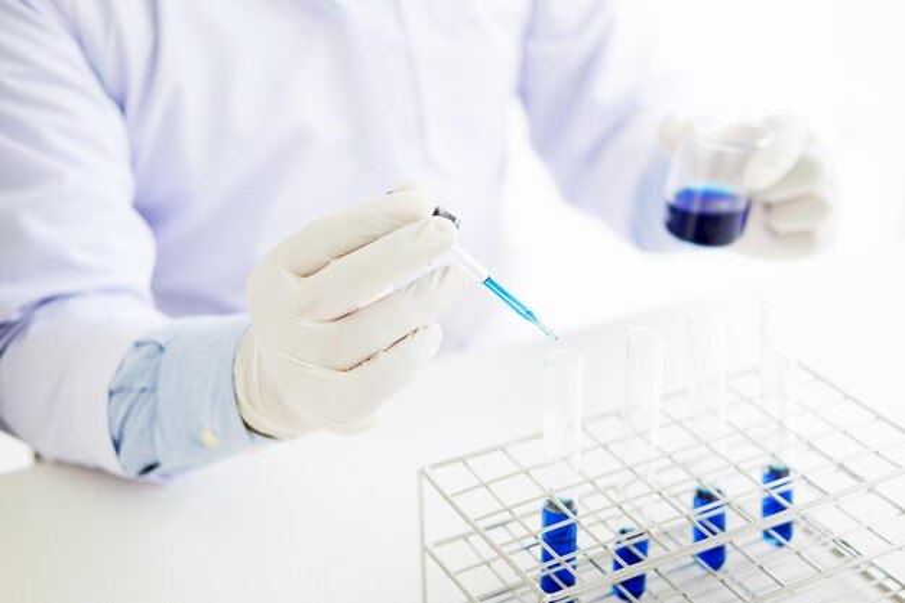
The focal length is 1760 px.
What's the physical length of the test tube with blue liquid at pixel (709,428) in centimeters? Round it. 12 centimetres.
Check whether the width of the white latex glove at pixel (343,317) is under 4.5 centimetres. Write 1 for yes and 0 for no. 0
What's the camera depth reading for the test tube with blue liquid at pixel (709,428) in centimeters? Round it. 83 centimetres.
